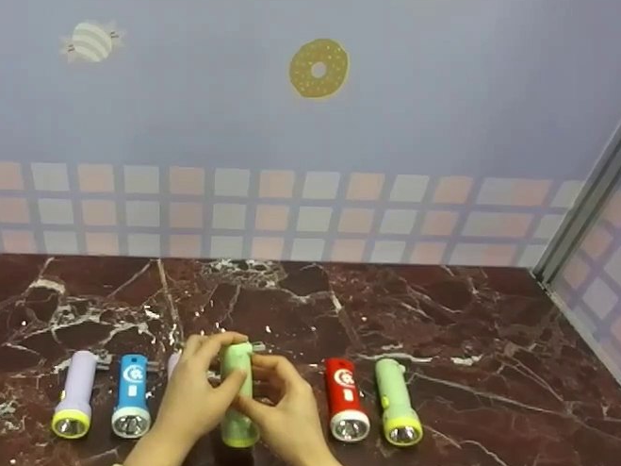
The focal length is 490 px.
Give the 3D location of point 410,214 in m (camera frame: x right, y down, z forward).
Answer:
(0.175, -0.031, 0.969)

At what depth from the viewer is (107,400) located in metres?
0.623

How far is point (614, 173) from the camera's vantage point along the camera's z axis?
3.086 feet

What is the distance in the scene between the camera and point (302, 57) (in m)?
0.769

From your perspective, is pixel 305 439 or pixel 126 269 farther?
pixel 126 269

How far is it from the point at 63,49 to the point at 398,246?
68.0 cm

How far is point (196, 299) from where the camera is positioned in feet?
2.672

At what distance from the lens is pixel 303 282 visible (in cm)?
90.4

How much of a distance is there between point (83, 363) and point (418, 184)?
2.094ft

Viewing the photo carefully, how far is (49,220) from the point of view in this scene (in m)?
0.825

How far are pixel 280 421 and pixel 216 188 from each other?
0.456 metres

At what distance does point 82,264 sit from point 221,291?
259 mm

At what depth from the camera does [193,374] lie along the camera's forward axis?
1.653ft

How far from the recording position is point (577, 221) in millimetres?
1013

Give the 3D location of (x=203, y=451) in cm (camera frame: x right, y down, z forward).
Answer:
(-13.3, 27.6, 59.7)

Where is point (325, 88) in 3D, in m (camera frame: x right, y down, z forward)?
(0.019, -0.219, 0.795)

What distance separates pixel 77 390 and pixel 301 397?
11.60 inches

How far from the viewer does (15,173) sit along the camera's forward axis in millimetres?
761

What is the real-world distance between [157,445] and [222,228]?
0.493 m
